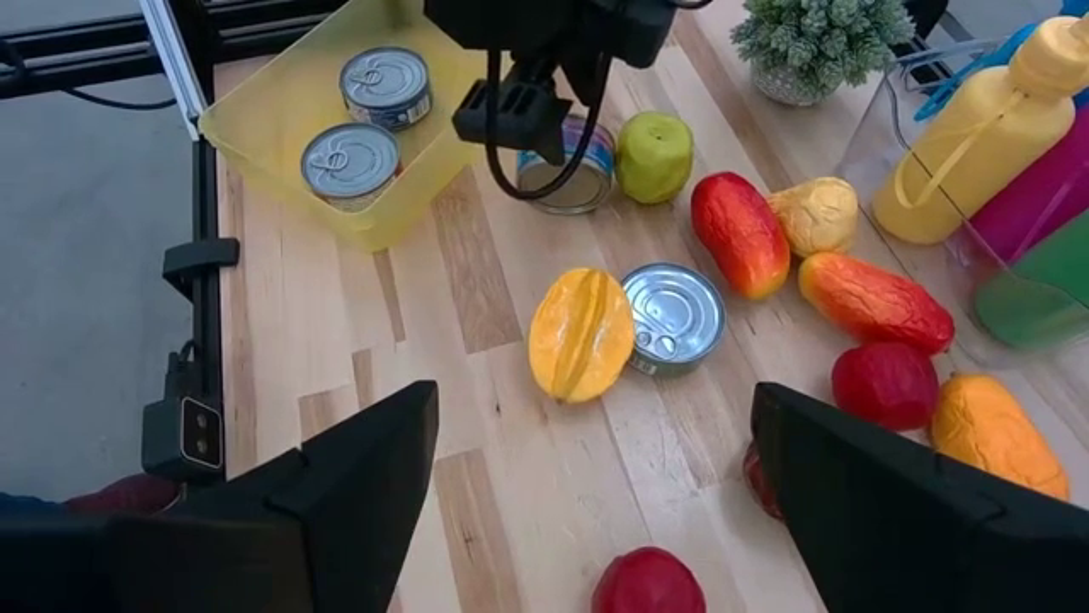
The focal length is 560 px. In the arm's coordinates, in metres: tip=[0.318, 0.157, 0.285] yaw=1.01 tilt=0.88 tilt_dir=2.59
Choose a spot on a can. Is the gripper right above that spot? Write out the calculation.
Can: pixel (678, 309)
Where the gripper would land: (562, 557)
Offset right in the picture ≈ 0.089 m
Offset up in the picture ≈ 0.170 m
Picture right, in the arm's axes = (cos(yaw), sin(yaw)) = (cos(1.01), sin(1.01)) = (0.532, 0.847)
Picture up, in the arm's axes = (-sin(yaw), cos(yaw)) = (-0.847, 0.532)
Move = offset right × picture right + offset up × picture up = 0.089 × (0.532, 0.847) + 0.170 × (-0.847, 0.532) = (-0.097, 0.166) m
Target = tip + move = (0.318, 0.157) + (-0.097, 0.166) = (0.221, 0.323) m
Length of the move = √((-0.097)² + 0.166²) = 0.192 m
Lined up (within 0.02 m)? 0.192 ≥ 0.02, so no
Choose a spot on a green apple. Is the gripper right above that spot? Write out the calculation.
Green apple: pixel (655, 145)
Where the gripper would land: (562, 557)
Offset right in the picture ≈ 0.079 m
Offset up in the picture ≈ 0.307 m
Picture right, in the arm's axes = (cos(yaw), sin(yaw)) = (cos(1.01), sin(1.01)) = (0.532, 0.847)
Picture up, in the arm's axes = (-sin(yaw), cos(yaw)) = (-0.847, 0.532)
Move = offset right × picture right + offset up × picture up = 0.079 × (0.532, 0.847) + 0.307 × (-0.847, 0.532) = (-0.218, 0.230) m
Target = tip + move = (0.318, 0.157) + (-0.218, 0.230) = (0.100, 0.387) m
Length of the move = √((-0.218)² + 0.230²) = 0.317 m
Lined up (within 0.02 m)? 0.317 ≥ 0.02, so no
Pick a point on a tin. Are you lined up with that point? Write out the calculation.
Tin: pixel (349, 155)
Where the gripper would land: (562, 557)
Offset right in the picture ≈ -0.185 m
Offset up in the picture ≈ 0.319 m
Picture right, in the arm's axes = (cos(yaw), sin(yaw)) = (cos(1.01), sin(1.01)) = (0.532, 0.847)
Picture up, in the arm's axes = (-sin(yaw), cos(yaw)) = (-0.847, 0.532)
Move = offset right × picture right + offset up × picture up = -0.185 × (0.532, 0.847) + 0.319 × (-0.847, 0.532) = (-0.369, 0.013) m
Target = tip + move = (0.318, 0.157) + (-0.369, 0.013) = (-0.051, 0.170) m
Length of the move = √((-0.369)² + 0.013²) = 0.369 m
Lined up (within 0.02 m)? 0.369 ≥ 0.02, so no
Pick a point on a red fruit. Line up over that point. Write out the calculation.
Red fruit: pixel (882, 373)
Where the gripper would land: (562, 557)
Offset right in the picture ≈ 0.219 m
Offset up in the picture ≈ 0.110 m
Picture right, in the arm's axes = (cos(yaw), sin(yaw)) = (cos(1.01), sin(1.01)) = (0.532, 0.847)
Picture up, in the arm's axes = (-sin(yaw), cos(yaw)) = (-0.847, 0.532)
Move = offset right × picture right + offset up × picture up = 0.219 × (0.532, 0.847) + 0.110 × (-0.847, 0.532) = (0.023, 0.244) m
Target = tip + move = (0.318, 0.157) + (0.023, 0.244) = (0.341, 0.401) m
Length of the move = √(0.023² + 0.244²) = 0.245 m
Already lined up (within 0.02 m)? 0.245 ≥ 0.02, so no
